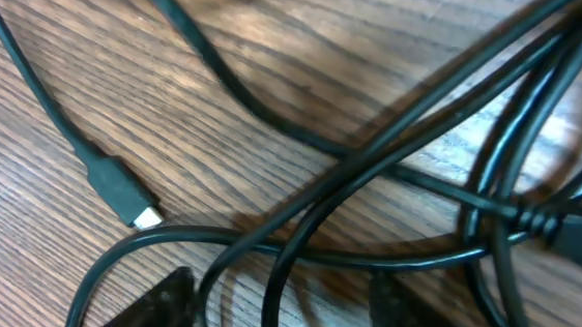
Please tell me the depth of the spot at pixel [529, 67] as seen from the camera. 88 millimeters
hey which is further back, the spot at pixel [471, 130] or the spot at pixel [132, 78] The spot at pixel [132, 78]
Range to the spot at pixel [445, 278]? 96 millimeters
